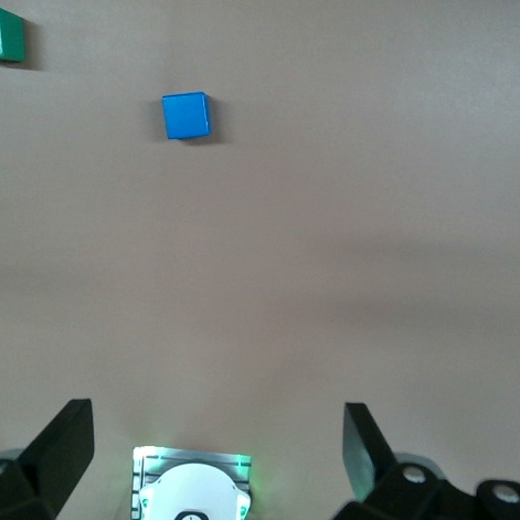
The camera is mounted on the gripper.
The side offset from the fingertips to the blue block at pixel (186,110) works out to 6.1 centimeters to the left.
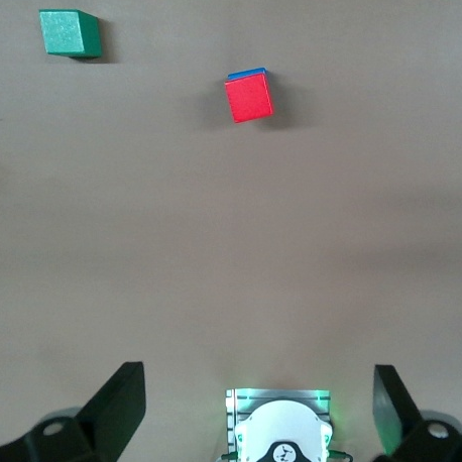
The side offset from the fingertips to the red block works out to 3.3 centimeters to the left.
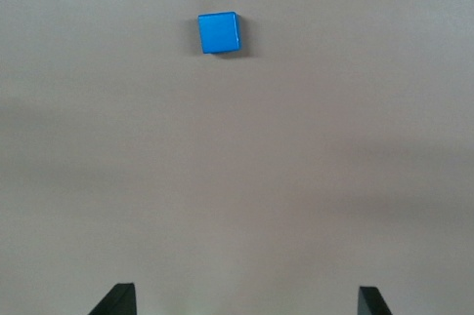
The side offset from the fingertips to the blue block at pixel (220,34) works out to 5.9 centimeters to the left.
